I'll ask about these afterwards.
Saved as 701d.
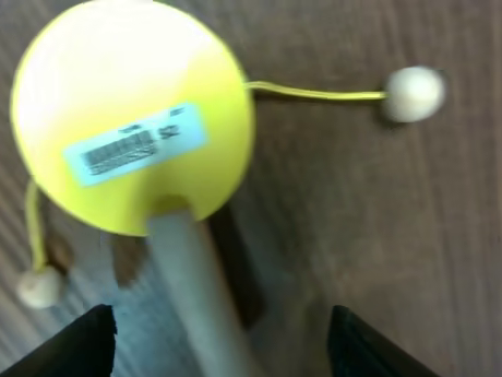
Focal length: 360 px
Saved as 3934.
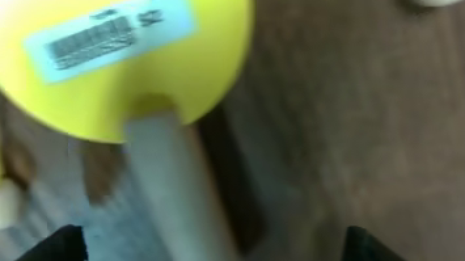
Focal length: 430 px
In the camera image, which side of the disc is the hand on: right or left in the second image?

right

